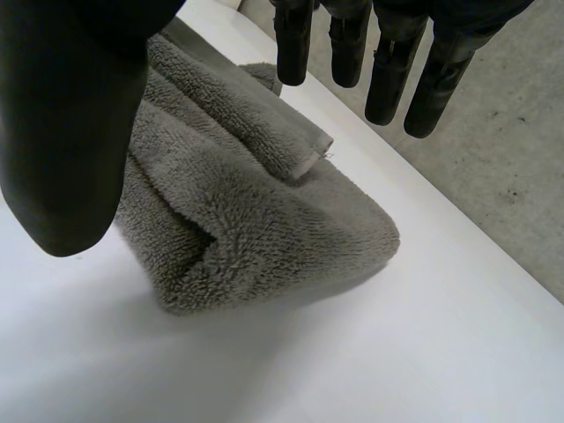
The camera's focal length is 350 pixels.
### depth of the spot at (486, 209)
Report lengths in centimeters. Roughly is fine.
59 centimeters

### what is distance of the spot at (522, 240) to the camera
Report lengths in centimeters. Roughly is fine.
56 centimeters

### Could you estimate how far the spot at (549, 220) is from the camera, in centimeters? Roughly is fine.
53 centimeters

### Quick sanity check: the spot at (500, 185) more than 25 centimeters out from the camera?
Yes

